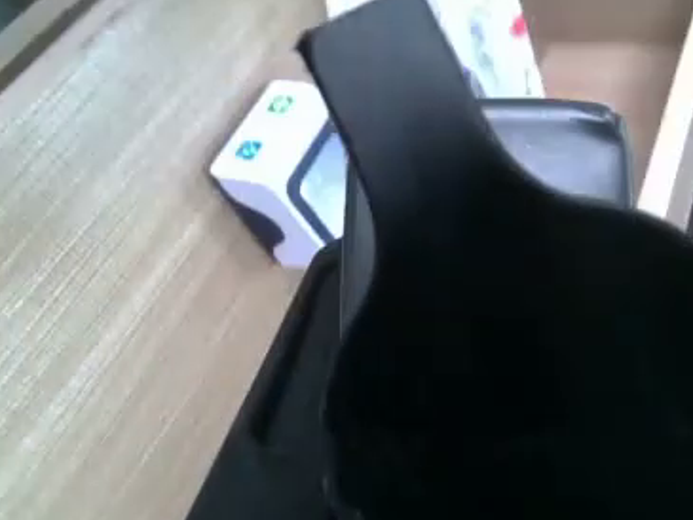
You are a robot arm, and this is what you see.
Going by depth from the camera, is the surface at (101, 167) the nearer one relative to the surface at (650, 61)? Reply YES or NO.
YES
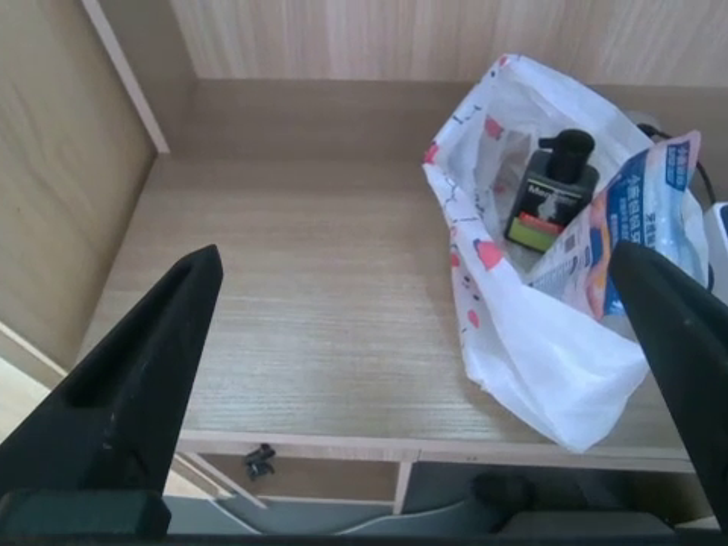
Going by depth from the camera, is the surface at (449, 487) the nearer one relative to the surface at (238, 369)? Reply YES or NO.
NO
